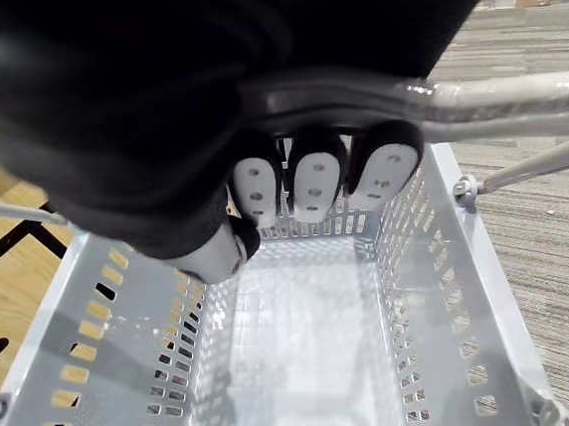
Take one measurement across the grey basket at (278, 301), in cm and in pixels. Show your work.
True span: about 25.4 cm
Endpoints: (43, 301), (514, 301)
Apparent span = 514 - 43 = 471 px
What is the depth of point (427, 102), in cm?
6.9
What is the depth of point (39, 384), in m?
0.158
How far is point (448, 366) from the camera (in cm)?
17.4
